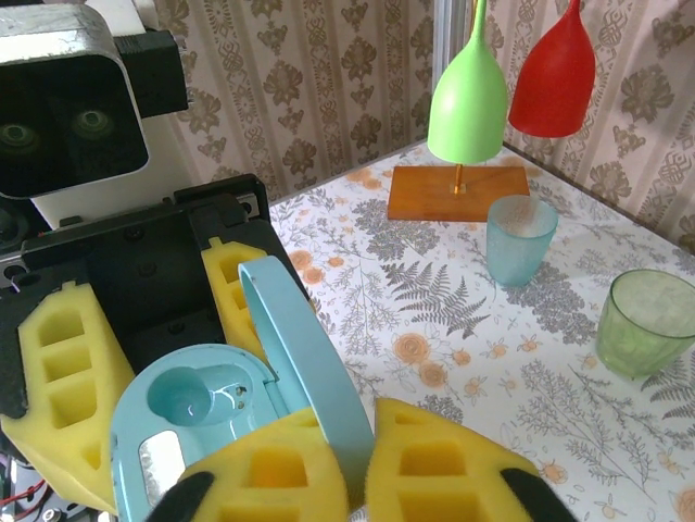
The spot at pixel 507,160 vs the spot at pixel 582,459, which is nearer the lens?
The spot at pixel 582,459.

Guess how far the spot at pixel 241,36 is from the lens. Answer in cm.
61.6 centimeters.

Does the spot at pixel 572,202 appear deeper in the image than the spot at pixel 553,338? True or false?
True.

Quick one: depth of the spot at pixel 177,23? Answer in cm.
56.7 centimeters.

